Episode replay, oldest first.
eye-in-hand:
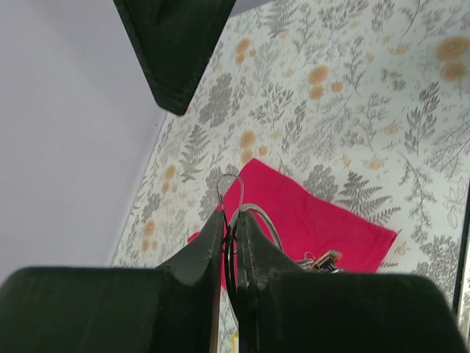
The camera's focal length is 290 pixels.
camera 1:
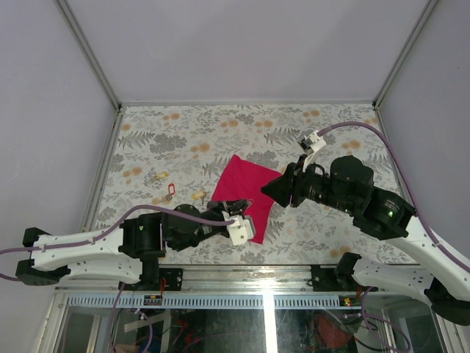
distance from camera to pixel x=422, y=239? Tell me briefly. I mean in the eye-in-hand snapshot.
Pixel x=422, y=239 sits about 346mm away.
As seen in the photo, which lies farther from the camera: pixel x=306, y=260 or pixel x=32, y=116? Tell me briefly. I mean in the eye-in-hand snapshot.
My answer is pixel x=32, y=116.
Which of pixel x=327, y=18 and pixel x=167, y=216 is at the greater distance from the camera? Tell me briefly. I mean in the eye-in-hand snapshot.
Pixel x=167, y=216 lies farther out.
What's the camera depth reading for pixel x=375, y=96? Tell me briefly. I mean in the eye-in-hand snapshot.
Roughly 447mm from the viewpoint.
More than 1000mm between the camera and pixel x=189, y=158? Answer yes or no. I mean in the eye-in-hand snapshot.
no
